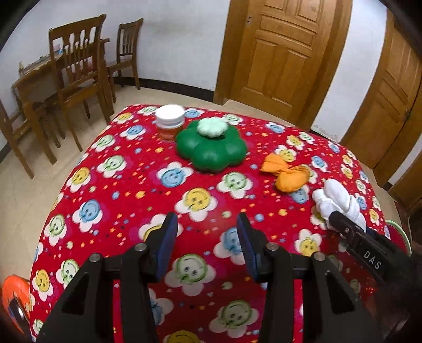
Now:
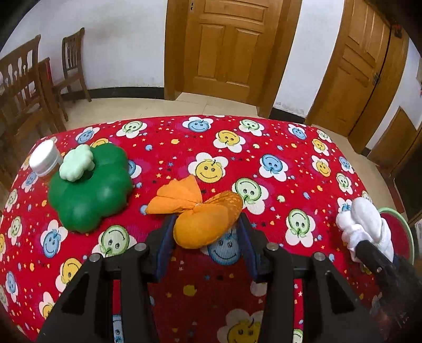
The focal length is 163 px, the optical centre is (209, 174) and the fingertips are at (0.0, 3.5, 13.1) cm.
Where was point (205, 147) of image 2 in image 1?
[282, 142]
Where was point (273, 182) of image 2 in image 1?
[319, 171]
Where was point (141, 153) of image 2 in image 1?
[244, 136]
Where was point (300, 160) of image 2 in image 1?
[334, 164]
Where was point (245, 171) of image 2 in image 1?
[305, 161]
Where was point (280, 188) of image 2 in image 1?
[323, 175]
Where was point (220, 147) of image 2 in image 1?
[291, 145]
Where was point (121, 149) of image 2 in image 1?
[233, 129]
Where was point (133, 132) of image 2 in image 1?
[234, 121]
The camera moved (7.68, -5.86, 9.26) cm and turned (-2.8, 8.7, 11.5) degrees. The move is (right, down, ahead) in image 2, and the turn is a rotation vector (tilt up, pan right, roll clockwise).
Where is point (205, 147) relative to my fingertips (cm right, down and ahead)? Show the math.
Same point in image 1: (282, 142)
Lens distortion: too large to triangulate
Depth by eye: about 17.6 cm
Right of the camera = (x - centre x) * depth / focal length = (205 - 209) * 17.6 / 163 = -0.4 cm
Down from the camera = (y - centre y) * depth / focal length = (147 - 174) * 17.6 / 163 = -2.9 cm
From the fingertips = (right, down, depth) - fingertips = (-0.4, -2.9, 17.6) - (0.0, 3.5, 13.1) = (-0.4, -6.4, 4.5) cm
If I closed now, would that point be between the fingertips? no
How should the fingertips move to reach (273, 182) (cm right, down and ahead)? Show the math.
Same point in image 1: (319, 171)
Lens distortion: too large to triangulate
Depth by eye: about 15.7 cm
Right of the camera: about 6.6 cm
Down from the camera: about 0.8 cm
From the fingertips = (right, down, depth) - fingertips = (6.6, 0.8, 15.7) - (0.0, 3.5, 13.1) = (6.6, -2.7, 2.6) cm
If I closed now, would that point be between the fingertips? no
